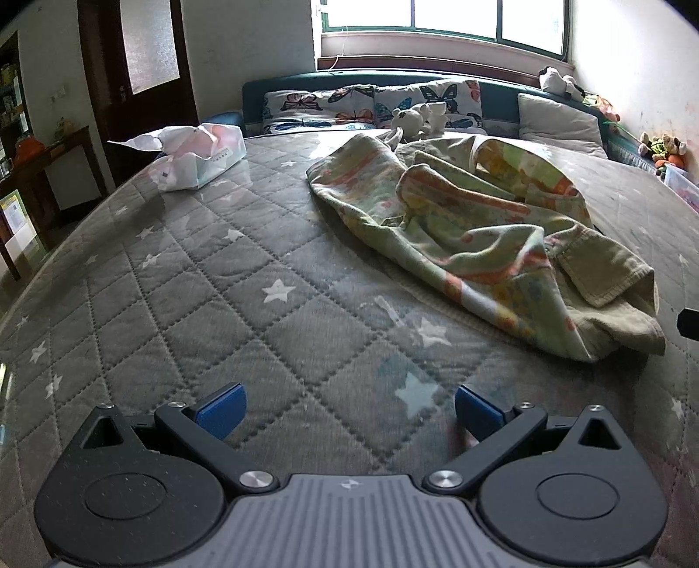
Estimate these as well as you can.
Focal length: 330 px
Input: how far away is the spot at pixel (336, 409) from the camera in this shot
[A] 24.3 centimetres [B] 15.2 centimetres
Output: B
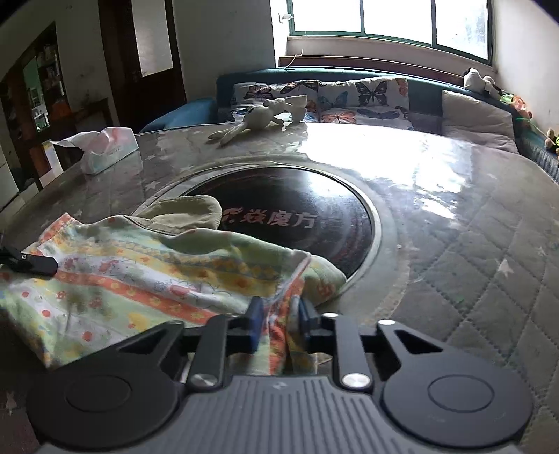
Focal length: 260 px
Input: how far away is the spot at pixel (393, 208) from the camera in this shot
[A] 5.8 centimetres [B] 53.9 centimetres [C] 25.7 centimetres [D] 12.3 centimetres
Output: C
